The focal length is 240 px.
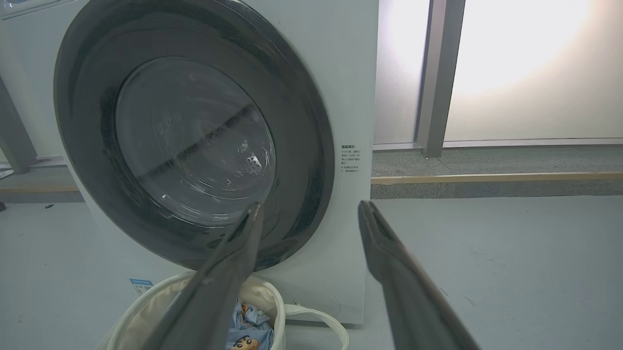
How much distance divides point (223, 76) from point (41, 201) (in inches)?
69.69

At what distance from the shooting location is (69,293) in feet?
2.49

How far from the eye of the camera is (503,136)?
52.30 inches

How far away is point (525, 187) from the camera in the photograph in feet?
3.52

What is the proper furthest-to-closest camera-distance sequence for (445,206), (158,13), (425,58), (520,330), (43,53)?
(425,58) → (445,206) → (520,330) → (43,53) → (158,13)

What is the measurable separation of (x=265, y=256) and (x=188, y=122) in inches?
11.10

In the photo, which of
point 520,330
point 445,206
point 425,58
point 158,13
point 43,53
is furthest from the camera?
point 425,58

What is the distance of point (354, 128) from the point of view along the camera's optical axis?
380mm

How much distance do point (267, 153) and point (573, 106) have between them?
5.516 feet

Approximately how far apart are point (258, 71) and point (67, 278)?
1077mm

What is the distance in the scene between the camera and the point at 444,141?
136.7cm

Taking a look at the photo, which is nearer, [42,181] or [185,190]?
[185,190]

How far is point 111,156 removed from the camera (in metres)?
0.44

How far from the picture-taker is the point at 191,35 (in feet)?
1.06

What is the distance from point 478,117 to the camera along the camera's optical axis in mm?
1303

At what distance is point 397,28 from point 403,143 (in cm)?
61.1

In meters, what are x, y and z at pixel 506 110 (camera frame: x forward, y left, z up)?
(1.267, -1.063, 0.337)

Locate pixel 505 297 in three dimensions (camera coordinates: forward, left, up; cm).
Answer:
(64.8, -54.9, -34.9)

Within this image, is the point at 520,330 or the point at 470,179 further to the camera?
the point at 470,179

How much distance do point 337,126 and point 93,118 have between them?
0.42 meters

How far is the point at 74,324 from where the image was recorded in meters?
0.65

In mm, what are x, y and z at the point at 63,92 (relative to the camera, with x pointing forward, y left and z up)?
(374, 398, 130)

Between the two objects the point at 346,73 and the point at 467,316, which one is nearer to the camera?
the point at 346,73
